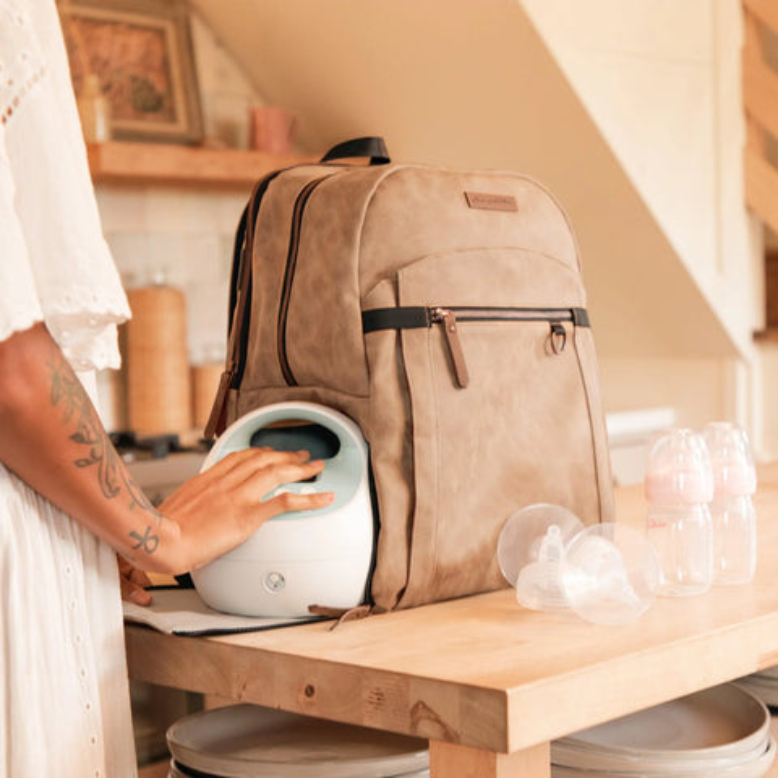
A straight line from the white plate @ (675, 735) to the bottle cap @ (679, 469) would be 0.9 feet long.
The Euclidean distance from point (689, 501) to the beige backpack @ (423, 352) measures 0.9 feet.
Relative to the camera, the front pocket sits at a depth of 6.1 feet.
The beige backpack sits 5.9 feet from the camera.
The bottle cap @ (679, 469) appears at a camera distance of 6.0 feet.
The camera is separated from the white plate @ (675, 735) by 6.2 feet.
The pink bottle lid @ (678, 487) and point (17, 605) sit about 2.0 feet from each other.
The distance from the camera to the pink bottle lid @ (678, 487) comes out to 6.0 feet.
